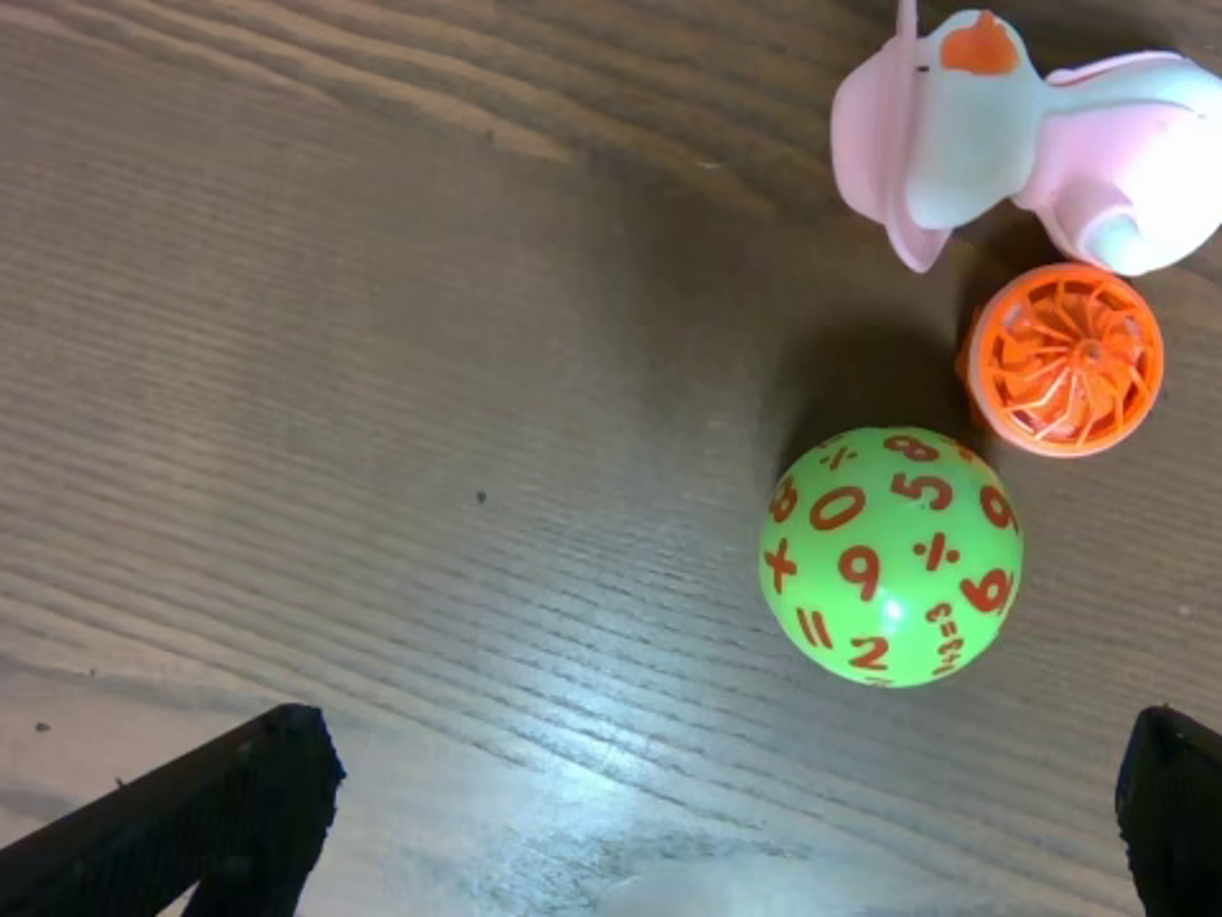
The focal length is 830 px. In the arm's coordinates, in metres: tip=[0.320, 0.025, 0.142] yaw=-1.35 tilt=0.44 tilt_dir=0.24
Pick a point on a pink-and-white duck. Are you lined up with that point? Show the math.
Pink-and-white duck: at (1039, 154)
Spot straight below the gripper: (710, 565)
Offset right in the picture ≈ 0.080 m
Offset up in the picture ≈ 0.109 m
Picture right, in the arm's axes = (cos(yaw), sin(yaw)) = (cos(-1.35), sin(-1.35)) = (0.219, -0.976)
Picture up, in the arm's axes = (-sin(yaw), cos(yaw)) = (0.976, 0.219)
Move = offset right * picture right + offset up * picture up = 0.080 * (0.219, -0.976) + 0.109 * (0.976, 0.219) = (0.124, -0.054) m
New position = tip + move = (0.320, 0.025) + (0.124, -0.054) = (0.444, -0.029) m
Distance to move = sqrt(0.124^2 + (-0.054)^2) = 0.135 m
Lined up (within 0.02 m)? 0.135 >= 0.02, so no
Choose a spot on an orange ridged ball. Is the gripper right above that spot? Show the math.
Orange ridged ball: at (1062, 362)
Spot straight below the gripper: (710, 565)
Offset right in the picture ≈ 0.092 m
Offset up in the picture ≈ 0.059 m
Picture right, in the arm's axes = (cos(yaw), sin(yaw)) = (cos(-1.35), sin(-1.35)) = (0.219, -0.976)
Picture up, in the arm's axes = (-sin(yaw), cos(yaw)) = (0.976, 0.219)
Move = offset right * picture right + offset up * picture up = 0.092 * (0.219, -0.976) + 0.059 * (0.976, 0.219) = (0.078, -0.077) m
New position = tip + move = (0.320, 0.025) + (0.078, -0.077) = (0.398, -0.052) m
Distance to move = sqrt(0.078^2 + (-0.077)^2) = 0.110 m
Lined up (within 0.02 m)? 0.110 >= 0.02, so no
